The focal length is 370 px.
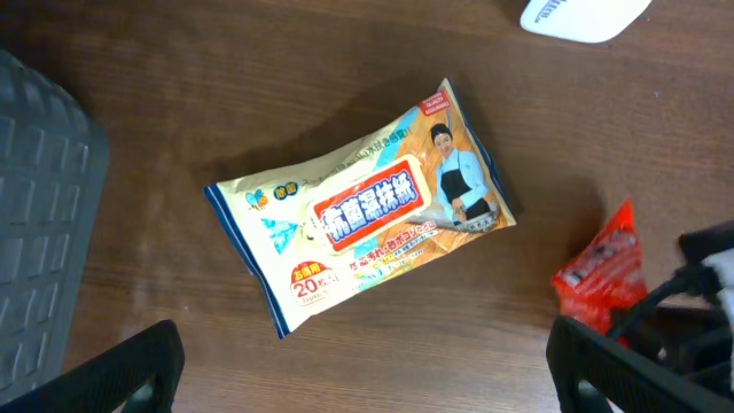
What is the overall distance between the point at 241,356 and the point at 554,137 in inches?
13.48

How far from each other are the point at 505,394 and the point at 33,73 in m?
0.430

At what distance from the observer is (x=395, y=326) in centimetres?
32.7

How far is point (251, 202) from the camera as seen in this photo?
0.945 feet

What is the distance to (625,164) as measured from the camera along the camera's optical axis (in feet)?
1.131

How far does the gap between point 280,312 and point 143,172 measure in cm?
17.1

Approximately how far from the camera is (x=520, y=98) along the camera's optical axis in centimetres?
34.3

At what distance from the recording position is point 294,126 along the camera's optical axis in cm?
33.2

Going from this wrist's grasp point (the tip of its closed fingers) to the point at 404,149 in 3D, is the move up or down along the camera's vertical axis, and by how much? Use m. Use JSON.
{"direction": "up", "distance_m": 0.079}

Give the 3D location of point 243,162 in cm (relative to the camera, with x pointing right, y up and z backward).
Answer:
(-10.9, 4.0, -32.8)

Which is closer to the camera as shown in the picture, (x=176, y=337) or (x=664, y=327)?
(x=176, y=337)

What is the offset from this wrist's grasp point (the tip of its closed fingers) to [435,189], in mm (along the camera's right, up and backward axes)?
(54, 48, -201)

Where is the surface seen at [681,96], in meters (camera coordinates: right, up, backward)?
(0.299, 0.105, -0.351)

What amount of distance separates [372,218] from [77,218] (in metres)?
0.228

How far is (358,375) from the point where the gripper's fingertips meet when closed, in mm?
255

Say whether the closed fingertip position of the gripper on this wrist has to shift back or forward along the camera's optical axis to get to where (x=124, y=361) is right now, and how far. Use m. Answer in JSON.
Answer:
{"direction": "back", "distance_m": 0.022}

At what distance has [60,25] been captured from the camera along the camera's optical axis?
0.326 meters

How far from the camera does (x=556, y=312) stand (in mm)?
335

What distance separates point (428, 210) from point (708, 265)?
170 mm

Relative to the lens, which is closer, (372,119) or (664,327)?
(664,327)

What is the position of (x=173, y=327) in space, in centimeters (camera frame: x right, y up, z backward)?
(-4.9, -3.0, -9.3)

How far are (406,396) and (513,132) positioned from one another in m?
0.255

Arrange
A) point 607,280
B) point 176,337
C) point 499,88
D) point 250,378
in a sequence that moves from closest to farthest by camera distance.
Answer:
1. point 176,337
2. point 607,280
3. point 250,378
4. point 499,88

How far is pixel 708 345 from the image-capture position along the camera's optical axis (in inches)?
8.24

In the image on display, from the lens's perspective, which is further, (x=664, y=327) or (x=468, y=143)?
(x=468, y=143)

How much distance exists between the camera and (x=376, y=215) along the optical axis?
295mm

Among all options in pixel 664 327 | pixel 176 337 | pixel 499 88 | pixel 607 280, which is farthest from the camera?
pixel 499 88
